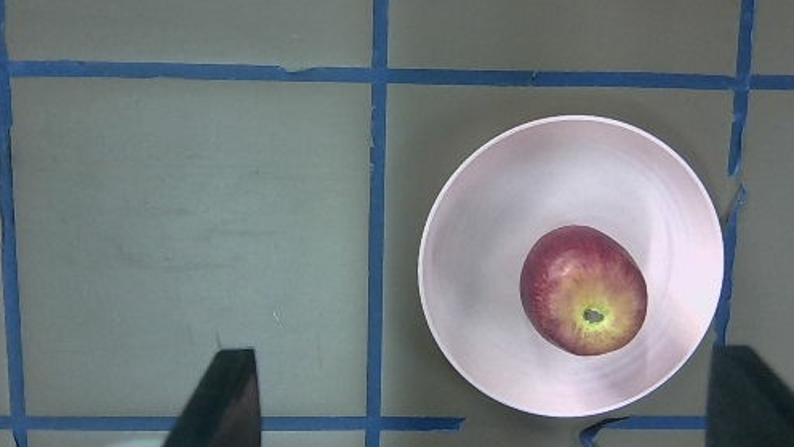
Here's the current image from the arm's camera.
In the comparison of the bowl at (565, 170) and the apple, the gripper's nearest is the apple.
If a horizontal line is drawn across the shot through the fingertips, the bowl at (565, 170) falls above it.
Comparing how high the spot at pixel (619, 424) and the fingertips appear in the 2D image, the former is lower.
